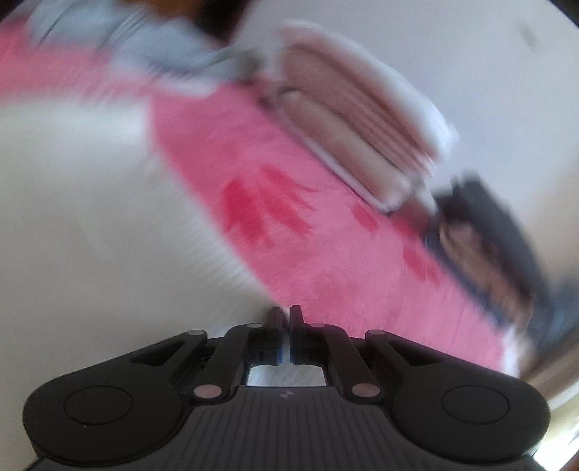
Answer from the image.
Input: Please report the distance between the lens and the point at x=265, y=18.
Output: That's 119.7 centimeters.
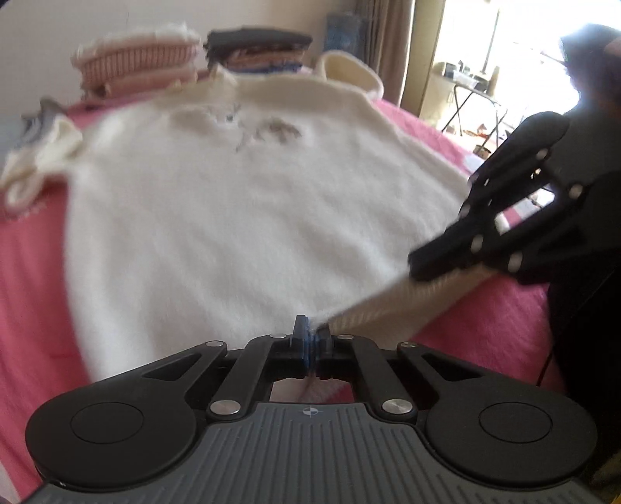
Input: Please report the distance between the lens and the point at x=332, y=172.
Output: That's 30.0 centimeters.
